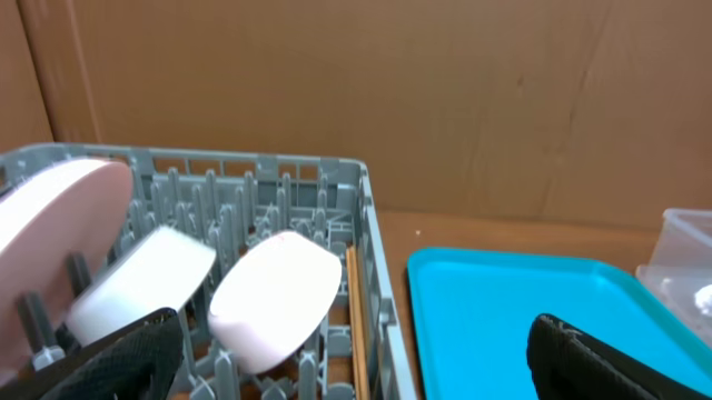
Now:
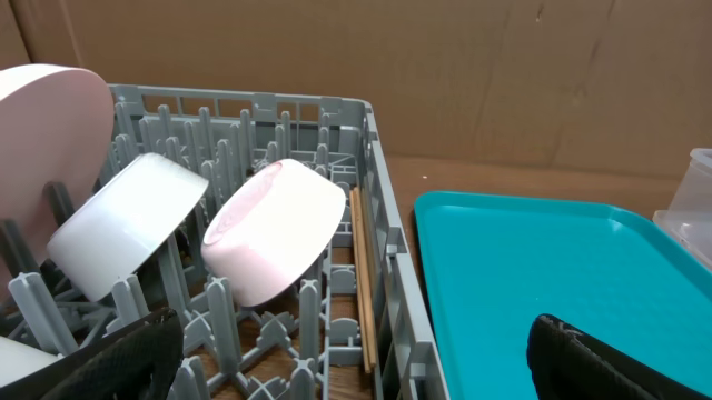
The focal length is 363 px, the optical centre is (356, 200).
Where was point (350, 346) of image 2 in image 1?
out of view
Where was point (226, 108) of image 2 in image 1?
[230, 167]
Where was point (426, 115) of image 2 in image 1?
[419, 172]
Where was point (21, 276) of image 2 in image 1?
[46, 351]
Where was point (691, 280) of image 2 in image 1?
[673, 338]
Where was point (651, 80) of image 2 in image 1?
[625, 141]
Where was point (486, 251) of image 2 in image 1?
[476, 309]
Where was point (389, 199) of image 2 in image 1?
[382, 266]
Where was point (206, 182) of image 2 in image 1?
[213, 253]
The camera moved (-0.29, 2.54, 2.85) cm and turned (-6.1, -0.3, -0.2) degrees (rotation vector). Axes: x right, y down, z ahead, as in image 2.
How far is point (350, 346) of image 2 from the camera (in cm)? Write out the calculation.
Match in image 1: out of view, so can't triangulate
Estimated depth ≈ 25.9 cm
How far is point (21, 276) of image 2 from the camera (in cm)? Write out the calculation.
Match in image 1: (46, 351)
Lens distortion: small
Without the rotation = (46, 351) rotated by (6.1, 0.3, 0.2) degrees = (60, 306)
Shift in x = 60 - 21 = 39 px
Pixels from centre = 60 - 356 = -296 px
Depth = (focal length · move right - pixels from centre · move ahead) / shift = (363 · (-0.29) - (-296) · 2.85) / 39 = (-105.27 - (-843.6)) / 39 = 738.33 / 39 = 18.9 cm
